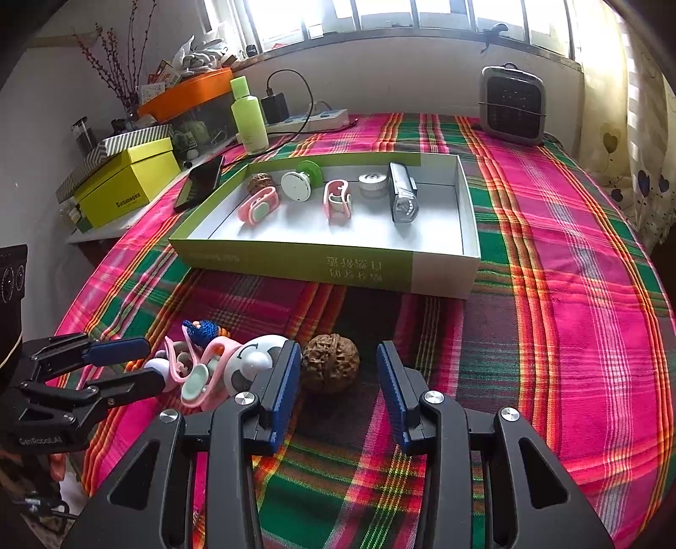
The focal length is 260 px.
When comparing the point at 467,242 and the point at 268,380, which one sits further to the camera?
the point at 467,242

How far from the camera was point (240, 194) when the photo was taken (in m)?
0.281

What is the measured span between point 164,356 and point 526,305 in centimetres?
24.5

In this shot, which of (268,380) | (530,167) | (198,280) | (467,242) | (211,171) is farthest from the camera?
(211,171)

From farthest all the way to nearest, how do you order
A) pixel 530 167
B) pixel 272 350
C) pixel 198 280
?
pixel 530 167, pixel 198 280, pixel 272 350

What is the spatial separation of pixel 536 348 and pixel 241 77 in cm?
52.5

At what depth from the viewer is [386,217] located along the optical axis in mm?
214

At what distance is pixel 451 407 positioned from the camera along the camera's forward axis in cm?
7.1

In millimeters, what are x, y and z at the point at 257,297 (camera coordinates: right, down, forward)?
(-57, 10, 183)

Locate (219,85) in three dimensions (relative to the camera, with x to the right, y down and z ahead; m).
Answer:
(-0.300, -0.507, 0.472)

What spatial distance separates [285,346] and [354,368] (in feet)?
0.115

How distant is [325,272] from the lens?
0.542ft

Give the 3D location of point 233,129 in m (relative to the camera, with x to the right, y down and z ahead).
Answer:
(-0.297, -0.448, 0.617)

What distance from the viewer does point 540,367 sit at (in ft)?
0.351

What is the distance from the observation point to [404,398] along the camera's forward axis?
0.252 ft

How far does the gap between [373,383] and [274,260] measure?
100mm

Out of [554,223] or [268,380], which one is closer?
[268,380]

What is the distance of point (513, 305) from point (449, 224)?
0.287 ft

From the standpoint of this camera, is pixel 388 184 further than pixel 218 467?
Yes

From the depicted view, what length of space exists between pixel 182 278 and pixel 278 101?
451 mm

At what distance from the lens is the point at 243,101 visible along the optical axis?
35.1cm

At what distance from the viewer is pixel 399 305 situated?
15.6 centimetres

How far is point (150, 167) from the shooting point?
0.401 metres
